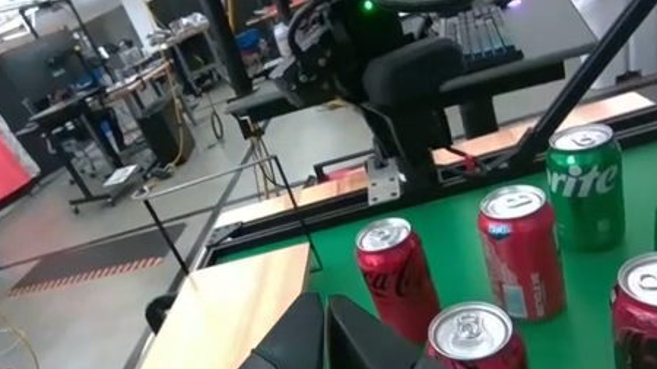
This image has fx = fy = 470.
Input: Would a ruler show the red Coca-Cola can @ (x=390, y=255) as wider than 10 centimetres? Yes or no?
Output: No.
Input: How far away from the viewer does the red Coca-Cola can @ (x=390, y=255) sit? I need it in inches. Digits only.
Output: 17.2
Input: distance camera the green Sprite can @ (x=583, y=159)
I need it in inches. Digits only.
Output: 18.0
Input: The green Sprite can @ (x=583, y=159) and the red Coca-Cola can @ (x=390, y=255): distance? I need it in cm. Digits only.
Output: 21.5
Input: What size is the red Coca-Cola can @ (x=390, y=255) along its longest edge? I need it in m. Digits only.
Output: 0.133
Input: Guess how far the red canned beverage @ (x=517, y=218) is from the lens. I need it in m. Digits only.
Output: 0.405
